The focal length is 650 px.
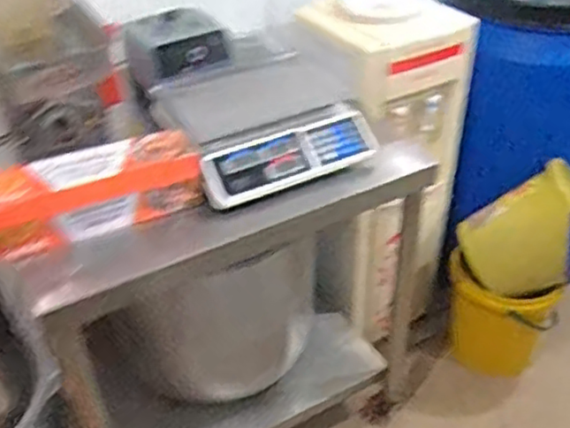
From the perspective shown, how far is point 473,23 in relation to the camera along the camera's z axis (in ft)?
4.803

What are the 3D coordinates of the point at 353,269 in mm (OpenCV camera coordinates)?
(180, 145, 1705)

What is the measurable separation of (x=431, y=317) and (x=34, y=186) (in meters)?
1.276

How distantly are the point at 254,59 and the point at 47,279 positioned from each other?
0.600 meters

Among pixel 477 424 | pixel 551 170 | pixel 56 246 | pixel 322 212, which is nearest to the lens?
pixel 56 246

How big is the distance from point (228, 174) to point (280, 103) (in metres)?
0.257

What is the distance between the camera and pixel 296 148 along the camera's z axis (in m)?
1.179

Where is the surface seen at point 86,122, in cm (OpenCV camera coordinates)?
(-36.5, -16.8, 119.5)

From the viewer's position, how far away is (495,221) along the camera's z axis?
1.584 metres

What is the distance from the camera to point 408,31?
1.403 m

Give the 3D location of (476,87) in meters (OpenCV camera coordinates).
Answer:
(0.504, -0.331, 1.713)

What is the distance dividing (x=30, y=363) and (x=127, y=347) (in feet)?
0.840

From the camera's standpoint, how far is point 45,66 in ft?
3.339

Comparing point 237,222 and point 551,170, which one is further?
point 551,170

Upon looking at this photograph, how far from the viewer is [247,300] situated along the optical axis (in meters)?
1.480

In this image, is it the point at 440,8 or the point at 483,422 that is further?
the point at 483,422

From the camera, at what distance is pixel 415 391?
1.755 m

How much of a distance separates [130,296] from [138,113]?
0.449 metres

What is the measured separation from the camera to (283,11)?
172.8 centimetres

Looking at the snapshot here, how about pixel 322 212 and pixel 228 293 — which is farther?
pixel 228 293

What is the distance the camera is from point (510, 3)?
1.664 m

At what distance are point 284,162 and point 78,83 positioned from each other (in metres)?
0.372

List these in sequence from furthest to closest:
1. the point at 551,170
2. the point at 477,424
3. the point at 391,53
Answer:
the point at 477,424
the point at 551,170
the point at 391,53
